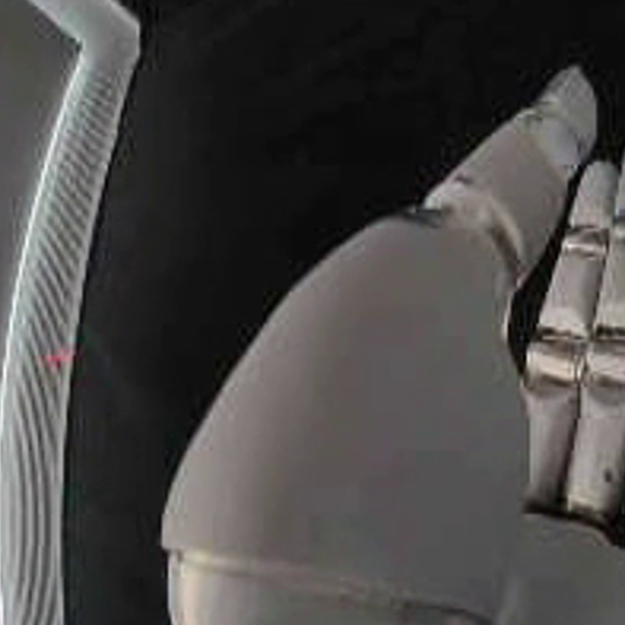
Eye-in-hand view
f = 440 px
Prompt: Taking the point at (233, 33) as the reference, how far behind it is the point at (109, 109) in depth?
1. 18 centimetres
2. 38 centimetres
3. 8 centimetres
4. 82 centimetres
Response: 2

Prompt: am i right that the point at (512, 58) is further from camera than the point at (318, 157)
1. Yes
2. No
Response: 2

Prompt: closer one? the point at (179, 131) / the point at (385, 14)
1. the point at (179, 131)
2. the point at (385, 14)
Response: 2

Prompt: Check whether the distance from the camera to the point at (201, 1) exceeds 70 centimetres.
1. Yes
2. No
Response: 1

Prompt: distance from the point at (512, 58) to the point at (109, 109)?
1. 148 centimetres
2. 218 centimetres
Response: 1

